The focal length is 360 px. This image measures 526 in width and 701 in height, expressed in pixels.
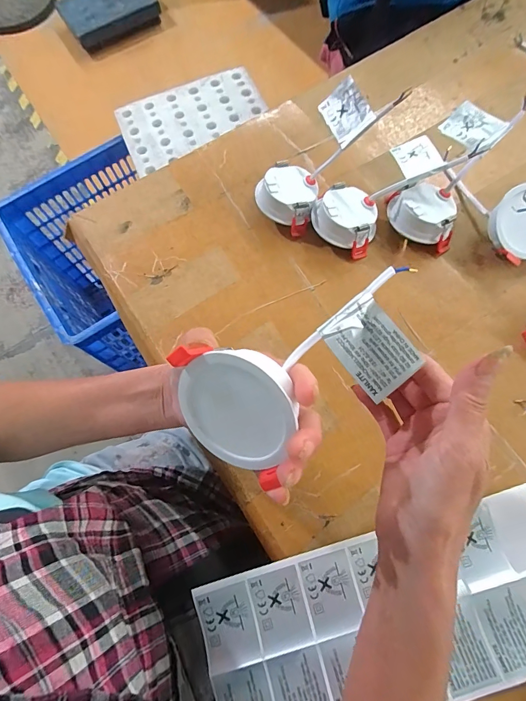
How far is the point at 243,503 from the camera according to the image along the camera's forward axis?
31.8cm

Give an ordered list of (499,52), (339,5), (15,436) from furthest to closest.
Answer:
(339,5) > (499,52) > (15,436)

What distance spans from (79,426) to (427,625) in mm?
278

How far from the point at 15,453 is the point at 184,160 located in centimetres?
37.6

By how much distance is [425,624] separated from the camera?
0.176 meters

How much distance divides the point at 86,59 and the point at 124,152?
1470mm

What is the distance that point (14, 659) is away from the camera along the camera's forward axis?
0.166m

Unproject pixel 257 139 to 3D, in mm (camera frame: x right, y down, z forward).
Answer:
(-6, -259, 456)

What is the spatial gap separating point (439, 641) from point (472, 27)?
0.707 meters

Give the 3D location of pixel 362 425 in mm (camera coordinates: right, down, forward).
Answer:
(92, 70, 331)

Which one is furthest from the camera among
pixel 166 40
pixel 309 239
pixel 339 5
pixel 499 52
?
pixel 166 40

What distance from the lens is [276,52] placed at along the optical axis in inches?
67.86

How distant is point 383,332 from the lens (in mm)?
219

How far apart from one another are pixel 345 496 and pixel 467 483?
0.153m

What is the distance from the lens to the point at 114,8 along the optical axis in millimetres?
1849

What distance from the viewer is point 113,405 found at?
30.0 centimetres

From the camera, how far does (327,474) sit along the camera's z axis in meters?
0.320

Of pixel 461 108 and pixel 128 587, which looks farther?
pixel 461 108

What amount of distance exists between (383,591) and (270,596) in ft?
0.396

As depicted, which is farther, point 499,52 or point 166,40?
point 166,40

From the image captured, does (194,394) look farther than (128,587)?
No

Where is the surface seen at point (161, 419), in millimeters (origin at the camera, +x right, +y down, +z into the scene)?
(-81, 56, 290)

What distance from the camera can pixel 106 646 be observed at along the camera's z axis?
0.202 m
